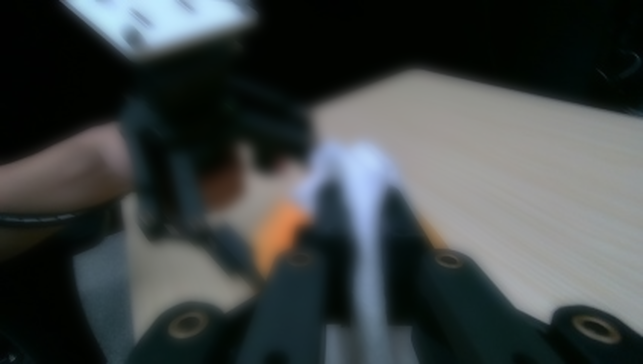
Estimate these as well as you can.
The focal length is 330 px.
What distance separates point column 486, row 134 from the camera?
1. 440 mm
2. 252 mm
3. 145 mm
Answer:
1
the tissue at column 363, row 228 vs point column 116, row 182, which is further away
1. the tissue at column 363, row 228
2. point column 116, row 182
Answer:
2
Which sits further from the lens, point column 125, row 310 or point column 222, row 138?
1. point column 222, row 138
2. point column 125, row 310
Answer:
2
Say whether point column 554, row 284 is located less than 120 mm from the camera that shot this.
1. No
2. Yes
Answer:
1
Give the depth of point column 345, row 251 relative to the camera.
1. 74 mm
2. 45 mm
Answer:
1
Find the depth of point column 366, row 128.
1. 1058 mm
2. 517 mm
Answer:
2
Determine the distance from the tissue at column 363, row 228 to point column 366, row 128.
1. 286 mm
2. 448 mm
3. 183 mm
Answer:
2
